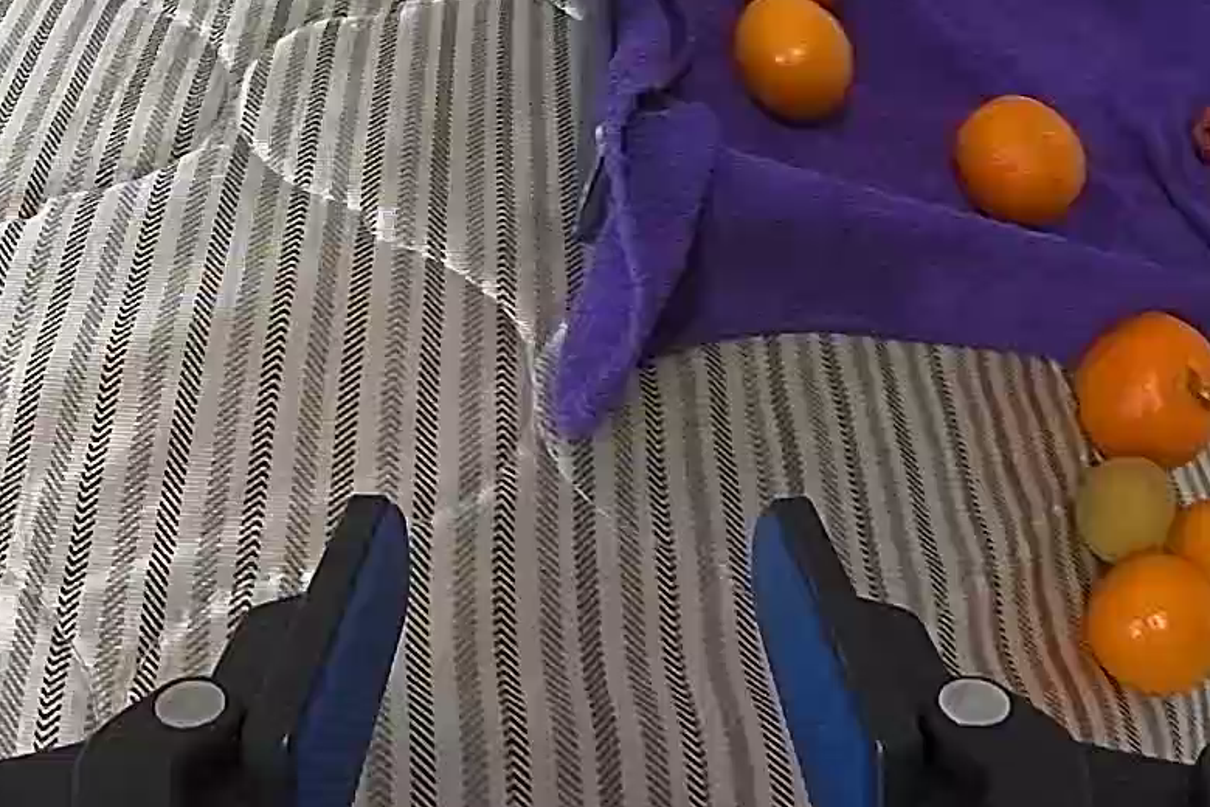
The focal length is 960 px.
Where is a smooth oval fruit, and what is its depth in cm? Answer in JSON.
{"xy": [790, 44], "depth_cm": 24.5}
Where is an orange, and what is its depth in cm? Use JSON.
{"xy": [1151, 380], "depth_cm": 20.7}
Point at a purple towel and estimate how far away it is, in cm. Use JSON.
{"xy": [746, 227], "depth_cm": 19.7}
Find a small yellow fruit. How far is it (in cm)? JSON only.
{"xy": [1125, 500], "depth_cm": 19.5}
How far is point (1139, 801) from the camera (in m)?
0.065
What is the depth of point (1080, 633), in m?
0.193
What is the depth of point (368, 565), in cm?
10.2
